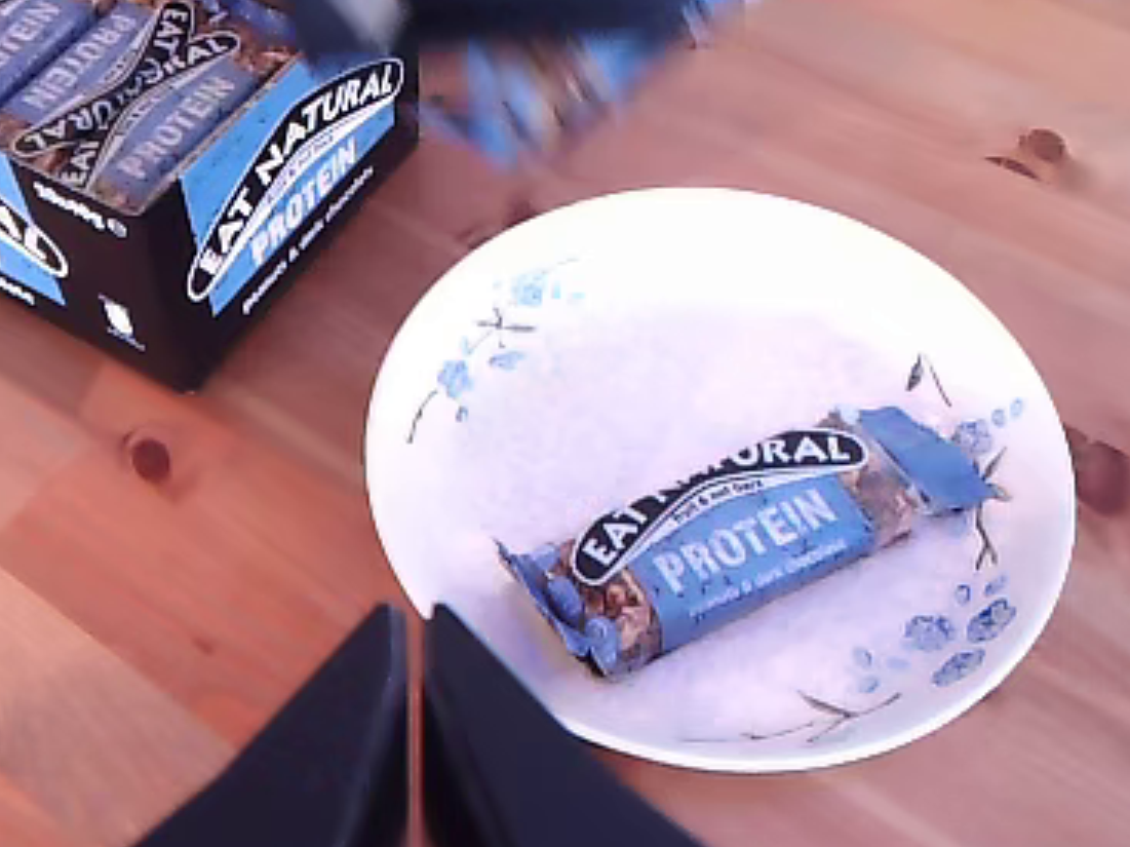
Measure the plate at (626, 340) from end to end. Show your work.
Real span ~ 19.1 cm
Endpoints: (367, 478), (1069, 478)
Span in the image = 1069 - 367 = 702 px
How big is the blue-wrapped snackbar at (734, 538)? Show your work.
Real span ~ 13.1 cm
Endpoints: (548, 618), (954, 446)
Span in the image = sqrt((954 - 548)**2 + (618 - 446)**2) = 441 px
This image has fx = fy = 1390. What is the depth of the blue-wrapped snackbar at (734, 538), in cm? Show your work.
Distance from the camera = focal length * real span / span in the image = 1390 * 13.1 / 441 = 41.3 cm
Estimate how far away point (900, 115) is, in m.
0.518
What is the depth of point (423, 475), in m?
0.412
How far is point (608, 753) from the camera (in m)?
0.379
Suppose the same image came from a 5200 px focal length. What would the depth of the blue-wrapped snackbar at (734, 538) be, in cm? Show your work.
Distance from the camera = focal length * real span / span in the image = 5200 * 13.1 / 441 = 154.5 cm
